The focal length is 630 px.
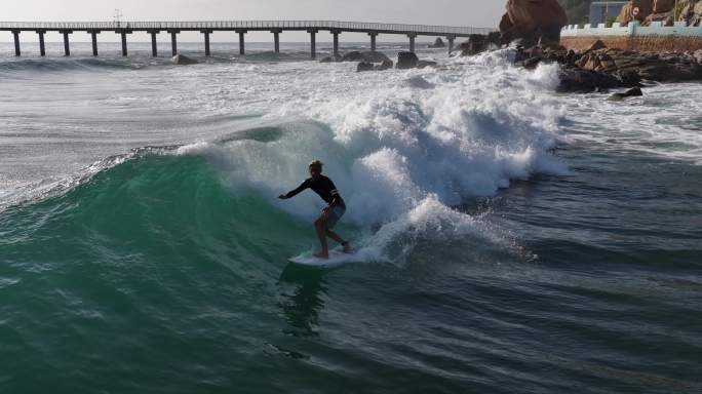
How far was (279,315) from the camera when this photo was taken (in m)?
6.06

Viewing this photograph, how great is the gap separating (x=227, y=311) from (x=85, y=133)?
429 inches

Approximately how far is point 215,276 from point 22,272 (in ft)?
6.40

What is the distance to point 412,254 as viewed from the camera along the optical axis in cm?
793

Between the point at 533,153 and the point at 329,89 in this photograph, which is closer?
the point at 533,153

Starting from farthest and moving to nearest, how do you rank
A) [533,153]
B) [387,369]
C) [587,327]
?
[533,153], [587,327], [387,369]

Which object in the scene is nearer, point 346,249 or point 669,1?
point 346,249

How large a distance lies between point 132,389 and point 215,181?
16.3ft

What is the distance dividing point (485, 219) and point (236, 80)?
2790cm

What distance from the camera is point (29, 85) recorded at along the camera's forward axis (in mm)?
32125

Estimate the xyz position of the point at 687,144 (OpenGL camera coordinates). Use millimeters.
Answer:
(9262, 1456, -17266)

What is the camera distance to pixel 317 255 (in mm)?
7645

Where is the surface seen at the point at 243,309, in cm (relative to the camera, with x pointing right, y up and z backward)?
(-105, -110, -613)

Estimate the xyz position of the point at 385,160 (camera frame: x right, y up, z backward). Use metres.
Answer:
(0.61, 0.64, -11.04)

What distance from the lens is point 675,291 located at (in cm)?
708

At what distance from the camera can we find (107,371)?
4852mm

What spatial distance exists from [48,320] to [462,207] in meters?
7.23

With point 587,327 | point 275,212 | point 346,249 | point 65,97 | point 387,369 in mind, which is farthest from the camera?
point 65,97

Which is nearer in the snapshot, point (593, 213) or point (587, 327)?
point (587, 327)

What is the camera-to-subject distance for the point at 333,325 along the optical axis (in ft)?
19.5

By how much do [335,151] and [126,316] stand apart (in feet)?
20.2

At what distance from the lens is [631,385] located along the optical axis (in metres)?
5.04

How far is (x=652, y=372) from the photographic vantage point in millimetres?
5262
